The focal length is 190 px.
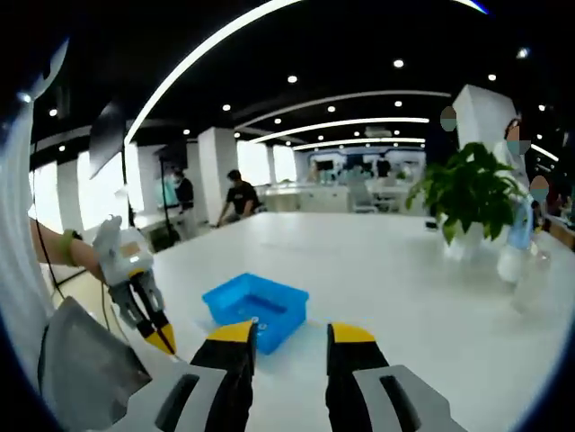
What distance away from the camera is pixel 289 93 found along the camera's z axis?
2.85 metres

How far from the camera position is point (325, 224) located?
93.9 centimetres

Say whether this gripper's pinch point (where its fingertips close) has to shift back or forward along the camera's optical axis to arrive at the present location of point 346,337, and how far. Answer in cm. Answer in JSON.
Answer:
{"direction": "back", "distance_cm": 4.4}

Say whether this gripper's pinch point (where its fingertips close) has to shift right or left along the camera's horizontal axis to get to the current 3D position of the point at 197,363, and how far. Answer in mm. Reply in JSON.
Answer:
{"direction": "left", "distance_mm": 41}

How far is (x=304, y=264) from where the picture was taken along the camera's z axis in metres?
0.55

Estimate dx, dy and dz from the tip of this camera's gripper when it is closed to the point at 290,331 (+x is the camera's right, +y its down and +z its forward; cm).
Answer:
(-0.3, 10.3, 15.4)

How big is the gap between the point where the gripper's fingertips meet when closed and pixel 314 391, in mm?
151

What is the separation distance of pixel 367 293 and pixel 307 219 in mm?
762

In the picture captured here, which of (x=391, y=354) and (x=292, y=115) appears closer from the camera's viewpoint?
(x=391, y=354)

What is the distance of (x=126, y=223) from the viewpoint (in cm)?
62.4

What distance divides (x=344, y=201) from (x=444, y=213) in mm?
2364

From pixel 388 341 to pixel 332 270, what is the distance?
0.881 feet

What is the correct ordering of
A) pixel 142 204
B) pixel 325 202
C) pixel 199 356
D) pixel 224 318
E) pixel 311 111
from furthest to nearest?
pixel 311 111
pixel 142 204
pixel 325 202
pixel 224 318
pixel 199 356

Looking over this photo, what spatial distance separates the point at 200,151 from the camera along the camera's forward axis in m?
3.82

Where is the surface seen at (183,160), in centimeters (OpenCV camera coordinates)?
(-110.9, -73.0, 166.8)

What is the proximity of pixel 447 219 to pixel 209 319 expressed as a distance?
61.3cm

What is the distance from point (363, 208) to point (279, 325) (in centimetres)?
191.2

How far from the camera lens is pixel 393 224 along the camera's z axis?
823 millimetres

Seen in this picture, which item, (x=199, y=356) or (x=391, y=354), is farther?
(x=391, y=354)

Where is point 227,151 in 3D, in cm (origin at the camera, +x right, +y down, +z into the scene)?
(-140.6, -178.3, 387.8)

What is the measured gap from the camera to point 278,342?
25.8cm

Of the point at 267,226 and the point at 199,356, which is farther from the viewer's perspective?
the point at 267,226

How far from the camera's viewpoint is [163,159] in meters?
1.59

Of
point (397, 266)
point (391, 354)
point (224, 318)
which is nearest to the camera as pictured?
point (391, 354)

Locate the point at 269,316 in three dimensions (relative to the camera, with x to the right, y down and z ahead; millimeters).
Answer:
(-39, 161, 331)

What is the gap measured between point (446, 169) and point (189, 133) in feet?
16.29

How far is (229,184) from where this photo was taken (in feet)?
13.28
